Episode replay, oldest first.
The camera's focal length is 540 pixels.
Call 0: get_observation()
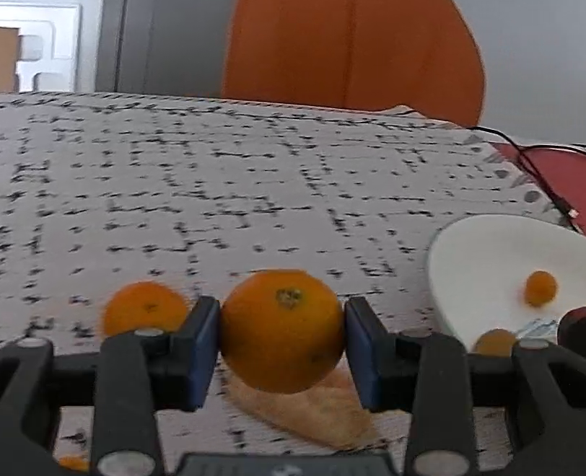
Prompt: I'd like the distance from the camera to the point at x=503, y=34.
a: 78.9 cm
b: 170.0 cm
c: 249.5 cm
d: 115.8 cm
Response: d

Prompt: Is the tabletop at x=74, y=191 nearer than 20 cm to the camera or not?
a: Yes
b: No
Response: b

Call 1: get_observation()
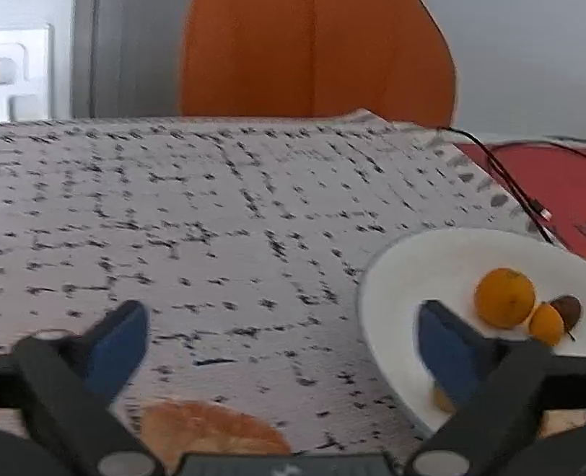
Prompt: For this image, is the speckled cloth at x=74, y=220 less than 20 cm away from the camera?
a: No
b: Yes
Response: a

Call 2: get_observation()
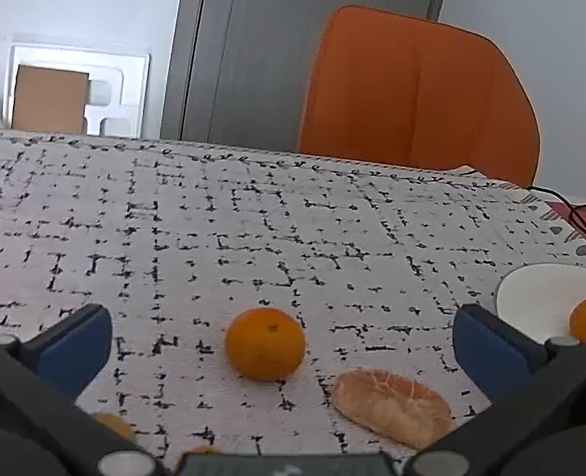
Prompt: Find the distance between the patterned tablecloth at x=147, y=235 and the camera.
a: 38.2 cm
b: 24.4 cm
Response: a

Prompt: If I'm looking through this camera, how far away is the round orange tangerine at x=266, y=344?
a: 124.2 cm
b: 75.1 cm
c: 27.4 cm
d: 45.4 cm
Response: c

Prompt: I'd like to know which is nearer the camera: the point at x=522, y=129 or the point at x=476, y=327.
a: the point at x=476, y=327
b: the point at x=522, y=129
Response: a

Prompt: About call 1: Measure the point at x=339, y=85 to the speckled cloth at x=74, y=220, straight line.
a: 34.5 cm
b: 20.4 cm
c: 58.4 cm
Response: c

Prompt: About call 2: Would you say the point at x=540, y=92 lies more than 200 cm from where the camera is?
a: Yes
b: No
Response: b

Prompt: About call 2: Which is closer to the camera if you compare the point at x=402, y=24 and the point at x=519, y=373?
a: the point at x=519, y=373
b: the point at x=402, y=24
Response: a

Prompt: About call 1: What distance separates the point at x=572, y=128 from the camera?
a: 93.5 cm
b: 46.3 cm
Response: a

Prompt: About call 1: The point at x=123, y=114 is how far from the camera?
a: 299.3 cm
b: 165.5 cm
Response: b

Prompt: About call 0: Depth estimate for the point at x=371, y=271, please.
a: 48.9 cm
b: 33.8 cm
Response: b

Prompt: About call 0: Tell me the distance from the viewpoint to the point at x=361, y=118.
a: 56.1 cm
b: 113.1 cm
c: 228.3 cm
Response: a

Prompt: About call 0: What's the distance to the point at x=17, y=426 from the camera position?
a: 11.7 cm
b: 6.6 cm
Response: b

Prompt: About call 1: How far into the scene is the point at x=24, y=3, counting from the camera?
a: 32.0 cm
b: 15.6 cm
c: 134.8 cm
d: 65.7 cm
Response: c

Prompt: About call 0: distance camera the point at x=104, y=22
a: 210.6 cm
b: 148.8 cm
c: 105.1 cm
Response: b

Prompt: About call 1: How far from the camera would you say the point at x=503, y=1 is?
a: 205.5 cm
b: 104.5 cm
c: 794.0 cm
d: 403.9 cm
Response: b

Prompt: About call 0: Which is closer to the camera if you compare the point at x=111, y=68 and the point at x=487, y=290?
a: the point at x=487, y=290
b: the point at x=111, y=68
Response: a

